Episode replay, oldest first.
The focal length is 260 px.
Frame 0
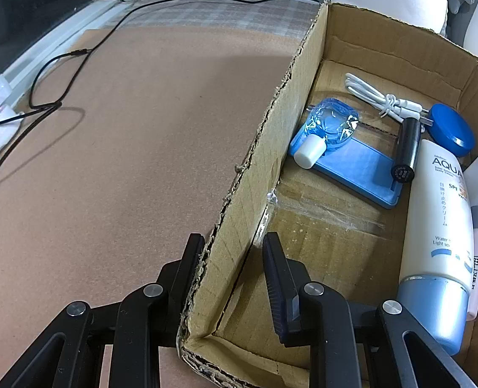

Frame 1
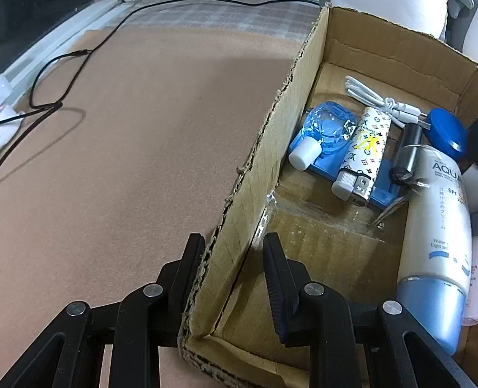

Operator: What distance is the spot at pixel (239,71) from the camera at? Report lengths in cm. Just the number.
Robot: 21.7
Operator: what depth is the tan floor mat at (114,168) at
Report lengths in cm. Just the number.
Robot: 16.8
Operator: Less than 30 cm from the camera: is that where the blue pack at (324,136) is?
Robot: Yep
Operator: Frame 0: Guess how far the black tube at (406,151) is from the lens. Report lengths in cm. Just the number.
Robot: 13.8
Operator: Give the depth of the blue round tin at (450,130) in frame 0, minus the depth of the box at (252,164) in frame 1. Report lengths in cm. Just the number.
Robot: 5.7
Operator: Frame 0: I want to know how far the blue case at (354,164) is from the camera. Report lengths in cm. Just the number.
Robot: 15.1
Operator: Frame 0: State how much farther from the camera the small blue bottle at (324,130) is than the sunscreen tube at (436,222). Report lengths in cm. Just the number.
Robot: 4.7
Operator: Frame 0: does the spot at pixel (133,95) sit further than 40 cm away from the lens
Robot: Nope
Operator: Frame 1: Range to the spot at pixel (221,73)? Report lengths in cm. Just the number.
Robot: 21.5
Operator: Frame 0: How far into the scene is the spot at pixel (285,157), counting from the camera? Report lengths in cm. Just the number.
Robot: 15.7
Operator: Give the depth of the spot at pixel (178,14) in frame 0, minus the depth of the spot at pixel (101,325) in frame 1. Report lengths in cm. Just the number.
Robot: 23.3
